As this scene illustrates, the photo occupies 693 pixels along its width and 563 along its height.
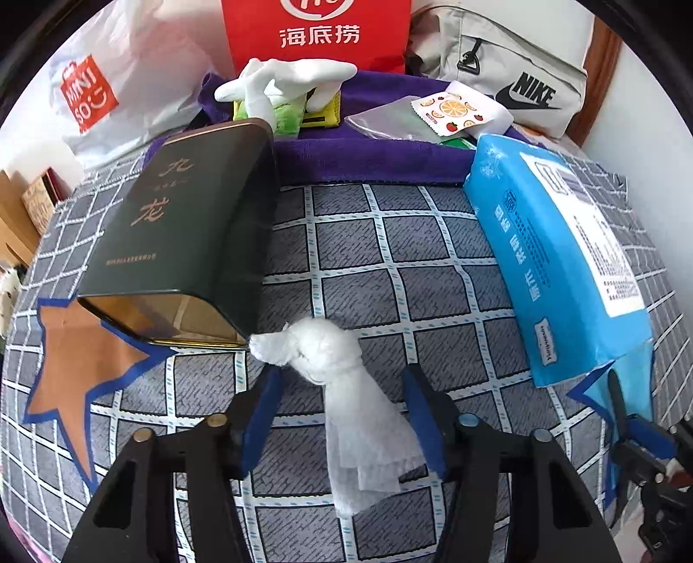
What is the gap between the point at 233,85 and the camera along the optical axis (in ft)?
0.517

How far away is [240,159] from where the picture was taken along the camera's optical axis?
0.106m

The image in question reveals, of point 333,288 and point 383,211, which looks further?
point 383,211

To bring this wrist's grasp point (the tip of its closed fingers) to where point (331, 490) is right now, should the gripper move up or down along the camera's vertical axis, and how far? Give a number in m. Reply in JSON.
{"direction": "down", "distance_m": 0.049}

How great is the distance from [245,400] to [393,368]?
7.1cm

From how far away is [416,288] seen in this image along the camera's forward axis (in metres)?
0.144

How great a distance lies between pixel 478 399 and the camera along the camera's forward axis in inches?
4.54

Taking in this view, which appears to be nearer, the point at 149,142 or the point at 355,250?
the point at 355,250

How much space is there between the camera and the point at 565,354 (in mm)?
90

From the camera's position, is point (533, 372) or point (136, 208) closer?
point (136, 208)

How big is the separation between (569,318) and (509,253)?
0.061 m

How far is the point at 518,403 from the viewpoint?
0.371ft

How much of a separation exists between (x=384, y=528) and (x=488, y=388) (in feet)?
0.285

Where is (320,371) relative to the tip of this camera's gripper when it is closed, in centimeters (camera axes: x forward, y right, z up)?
(-2.3, -0.9, 0.6)

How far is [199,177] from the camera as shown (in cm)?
9.7

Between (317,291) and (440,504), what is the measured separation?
127mm

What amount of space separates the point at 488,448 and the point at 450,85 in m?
0.328

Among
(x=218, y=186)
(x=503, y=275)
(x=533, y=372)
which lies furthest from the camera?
(x=503, y=275)

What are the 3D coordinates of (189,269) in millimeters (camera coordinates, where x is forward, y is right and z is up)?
(77, -50, 11)

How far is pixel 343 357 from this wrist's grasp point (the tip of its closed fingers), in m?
0.025

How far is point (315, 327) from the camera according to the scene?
0.374 ft

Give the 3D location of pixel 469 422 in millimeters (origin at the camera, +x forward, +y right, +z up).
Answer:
(72, 41, -39)

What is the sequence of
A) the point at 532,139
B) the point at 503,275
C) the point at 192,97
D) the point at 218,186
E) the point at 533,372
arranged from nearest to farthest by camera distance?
the point at 218,186 → the point at 533,372 → the point at 503,275 → the point at 192,97 → the point at 532,139

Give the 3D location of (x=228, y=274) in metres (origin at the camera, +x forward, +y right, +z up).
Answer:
(0.094, -0.043, 0.010)

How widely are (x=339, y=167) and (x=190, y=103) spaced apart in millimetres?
244

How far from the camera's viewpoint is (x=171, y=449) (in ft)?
0.200

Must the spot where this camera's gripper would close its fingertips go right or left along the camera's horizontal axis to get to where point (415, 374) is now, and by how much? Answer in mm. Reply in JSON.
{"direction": "right", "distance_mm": 31}
